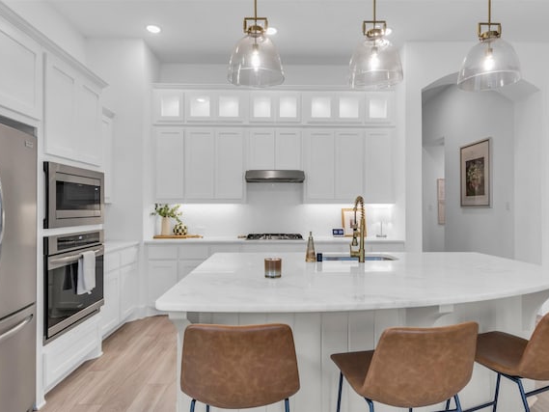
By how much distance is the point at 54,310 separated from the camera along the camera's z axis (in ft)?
7.67

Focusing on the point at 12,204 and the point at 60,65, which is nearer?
the point at 12,204

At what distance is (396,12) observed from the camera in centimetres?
350

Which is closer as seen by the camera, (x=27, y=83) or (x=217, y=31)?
(x=27, y=83)

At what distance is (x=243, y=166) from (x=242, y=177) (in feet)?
0.45

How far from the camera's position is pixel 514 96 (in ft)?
14.4

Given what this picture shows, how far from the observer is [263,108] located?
455cm

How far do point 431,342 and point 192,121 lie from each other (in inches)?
155

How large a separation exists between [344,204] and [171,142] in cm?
237

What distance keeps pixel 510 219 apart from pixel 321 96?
290 cm

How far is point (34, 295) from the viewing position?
7.03 ft

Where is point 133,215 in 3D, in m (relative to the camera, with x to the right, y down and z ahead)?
(-1.62, 0.11, 4.08)

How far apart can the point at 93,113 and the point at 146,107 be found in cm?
133

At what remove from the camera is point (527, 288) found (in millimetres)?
1540

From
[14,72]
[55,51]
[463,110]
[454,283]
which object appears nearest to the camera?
[454,283]

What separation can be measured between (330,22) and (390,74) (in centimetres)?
192

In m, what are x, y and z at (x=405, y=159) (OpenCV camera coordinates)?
(1.57, -0.55, 4.17)

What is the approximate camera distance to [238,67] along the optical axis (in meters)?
1.96

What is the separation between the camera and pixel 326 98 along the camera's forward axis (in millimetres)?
4552

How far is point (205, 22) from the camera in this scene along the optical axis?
376 cm

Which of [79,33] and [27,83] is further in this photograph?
[79,33]

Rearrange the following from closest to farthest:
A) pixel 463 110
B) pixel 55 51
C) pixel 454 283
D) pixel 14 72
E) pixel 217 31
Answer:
1. pixel 454 283
2. pixel 14 72
3. pixel 55 51
4. pixel 217 31
5. pixel 463 110

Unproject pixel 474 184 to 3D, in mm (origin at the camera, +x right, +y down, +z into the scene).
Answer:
(2916, -310, 5081)
